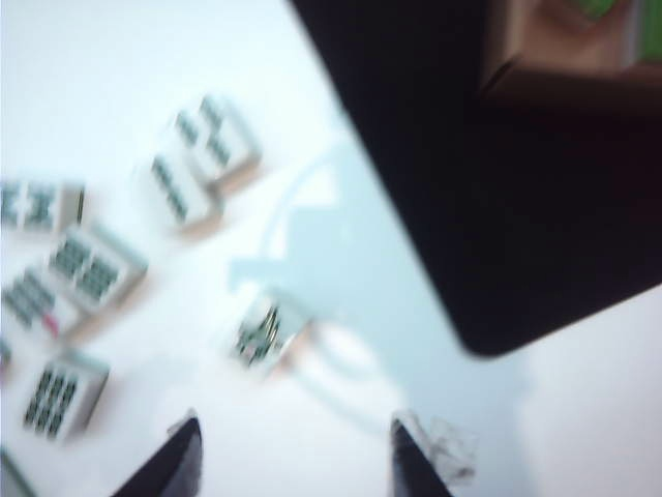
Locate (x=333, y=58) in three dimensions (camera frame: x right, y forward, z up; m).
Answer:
(-0.004, 0.280, 0.113)

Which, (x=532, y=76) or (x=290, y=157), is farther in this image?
(x=290, y=157)

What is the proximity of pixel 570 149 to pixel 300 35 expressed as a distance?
0.565ft

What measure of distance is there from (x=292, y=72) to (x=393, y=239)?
11.7cm

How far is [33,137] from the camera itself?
0.29 m

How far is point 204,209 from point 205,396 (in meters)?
0.11

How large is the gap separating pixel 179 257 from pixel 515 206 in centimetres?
20.3

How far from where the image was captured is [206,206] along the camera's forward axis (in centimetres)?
26.4

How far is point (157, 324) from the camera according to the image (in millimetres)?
287

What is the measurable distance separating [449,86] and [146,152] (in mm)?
186

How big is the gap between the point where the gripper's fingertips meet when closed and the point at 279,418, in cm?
20.1

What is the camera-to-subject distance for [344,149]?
281mm

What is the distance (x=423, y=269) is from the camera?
0.911ft

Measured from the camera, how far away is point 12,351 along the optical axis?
0.957 feet

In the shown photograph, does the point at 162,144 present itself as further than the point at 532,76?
Yes

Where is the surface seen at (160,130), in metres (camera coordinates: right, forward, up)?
(-0.101, 0.267, 0.067)

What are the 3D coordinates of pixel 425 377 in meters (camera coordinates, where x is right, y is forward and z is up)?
(0.051, 0.279, -0.076)

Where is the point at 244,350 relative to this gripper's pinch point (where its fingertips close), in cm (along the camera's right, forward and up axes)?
(-4.4, 16.7, -1.8)

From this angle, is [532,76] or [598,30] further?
[598,30]

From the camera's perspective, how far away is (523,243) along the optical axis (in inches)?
10.80

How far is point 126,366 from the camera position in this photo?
0.945 ft

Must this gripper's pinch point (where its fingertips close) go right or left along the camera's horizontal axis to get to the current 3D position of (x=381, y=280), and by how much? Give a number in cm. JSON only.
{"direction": "right", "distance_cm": 3.4}

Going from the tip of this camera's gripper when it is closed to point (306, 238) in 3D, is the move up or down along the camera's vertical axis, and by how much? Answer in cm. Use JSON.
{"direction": "up", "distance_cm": 4.5}

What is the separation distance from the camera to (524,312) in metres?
0.28

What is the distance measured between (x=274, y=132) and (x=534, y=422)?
23.1 cm
